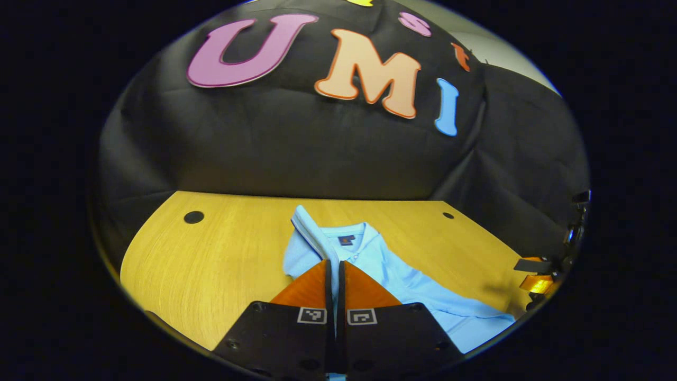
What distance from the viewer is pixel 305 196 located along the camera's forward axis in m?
0.469

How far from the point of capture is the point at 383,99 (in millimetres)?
390

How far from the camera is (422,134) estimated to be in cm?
48.5

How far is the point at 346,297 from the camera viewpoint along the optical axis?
3.22 inches

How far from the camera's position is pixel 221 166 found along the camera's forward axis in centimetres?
34.5

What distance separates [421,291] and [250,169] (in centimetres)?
46.9

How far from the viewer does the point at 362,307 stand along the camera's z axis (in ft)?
0.234

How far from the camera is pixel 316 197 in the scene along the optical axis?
48.0 cm

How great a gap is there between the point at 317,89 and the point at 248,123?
18.7 centimetres

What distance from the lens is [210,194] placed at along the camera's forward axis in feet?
1.225

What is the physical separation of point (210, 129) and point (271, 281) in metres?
0.390

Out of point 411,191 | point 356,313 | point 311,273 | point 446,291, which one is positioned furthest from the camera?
point 411,191

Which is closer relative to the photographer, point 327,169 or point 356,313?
point 356,313

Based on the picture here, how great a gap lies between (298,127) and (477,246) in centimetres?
62.4

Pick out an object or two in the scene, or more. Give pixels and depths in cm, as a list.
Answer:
- tabletop (193, 217): 27.4 cm

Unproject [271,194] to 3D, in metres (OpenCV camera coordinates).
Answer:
(-0.181, -0.002, 0.433)

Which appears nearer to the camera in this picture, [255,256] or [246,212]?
[255,256]

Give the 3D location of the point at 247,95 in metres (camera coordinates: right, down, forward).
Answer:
(-0.209, -0.259, 0.282)
